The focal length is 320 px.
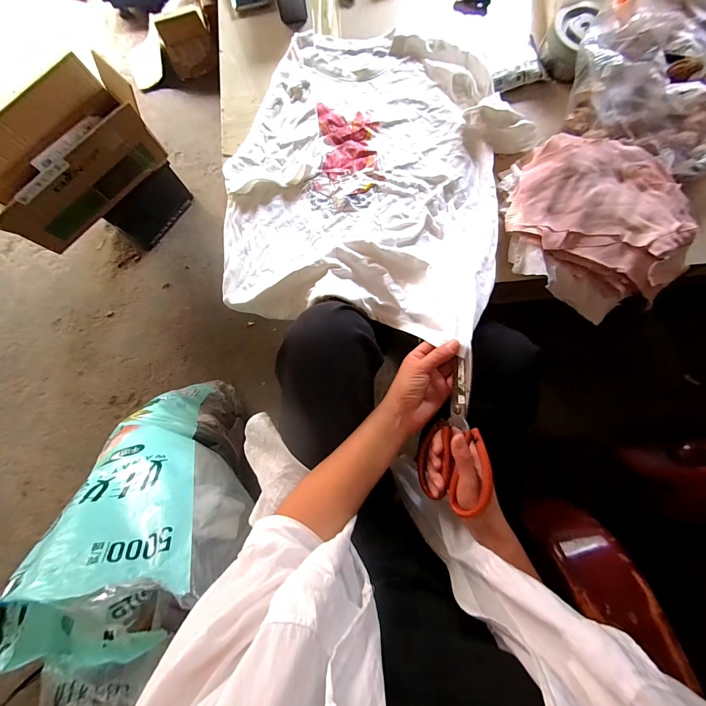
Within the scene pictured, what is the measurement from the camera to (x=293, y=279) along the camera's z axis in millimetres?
497

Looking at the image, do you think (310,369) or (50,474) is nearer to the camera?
(310,369)

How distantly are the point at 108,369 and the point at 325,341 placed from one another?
2.917 feet

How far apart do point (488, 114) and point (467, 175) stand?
9.5cm

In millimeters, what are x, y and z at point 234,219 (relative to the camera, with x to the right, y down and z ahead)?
(-198, -224, 534)

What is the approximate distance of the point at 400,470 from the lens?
550 mm

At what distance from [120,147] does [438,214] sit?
74.1 centimetres

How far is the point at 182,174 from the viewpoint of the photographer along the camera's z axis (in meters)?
1.006

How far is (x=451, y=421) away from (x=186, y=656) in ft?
1.056

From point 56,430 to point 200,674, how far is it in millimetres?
1078

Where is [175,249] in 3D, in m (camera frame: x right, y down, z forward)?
(-0.560, -0.328, 1.005)

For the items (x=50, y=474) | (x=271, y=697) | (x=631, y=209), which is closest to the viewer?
(x=271, y=697)

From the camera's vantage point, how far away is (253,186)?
1.769ft

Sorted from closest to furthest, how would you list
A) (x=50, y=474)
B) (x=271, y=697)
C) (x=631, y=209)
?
(x=271, y=697) → (x=631, y=209) → (x=50, y=474)

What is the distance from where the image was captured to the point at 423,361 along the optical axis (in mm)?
406

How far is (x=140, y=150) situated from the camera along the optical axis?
765 millimetres

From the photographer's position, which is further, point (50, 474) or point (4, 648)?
point (50, 474)

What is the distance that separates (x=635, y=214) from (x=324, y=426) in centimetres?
54.1

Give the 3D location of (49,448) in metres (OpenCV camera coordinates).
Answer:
(-0.890, 0.279, 0.937)

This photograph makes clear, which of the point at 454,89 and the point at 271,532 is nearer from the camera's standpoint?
the point at 271,532

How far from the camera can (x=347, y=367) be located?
0.415 metres

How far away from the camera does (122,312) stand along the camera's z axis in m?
0.981

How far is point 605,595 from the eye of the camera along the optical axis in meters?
0.358
